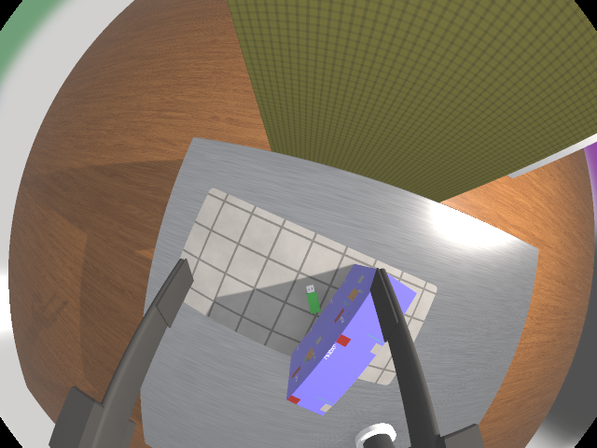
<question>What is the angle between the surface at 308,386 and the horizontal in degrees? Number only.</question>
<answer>0</answer>
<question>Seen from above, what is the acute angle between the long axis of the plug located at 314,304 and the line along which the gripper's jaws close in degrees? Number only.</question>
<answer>75</answer>
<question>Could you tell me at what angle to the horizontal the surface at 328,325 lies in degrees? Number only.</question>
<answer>90</answer>
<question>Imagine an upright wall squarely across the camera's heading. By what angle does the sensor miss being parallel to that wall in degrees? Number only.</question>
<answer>83</answer>
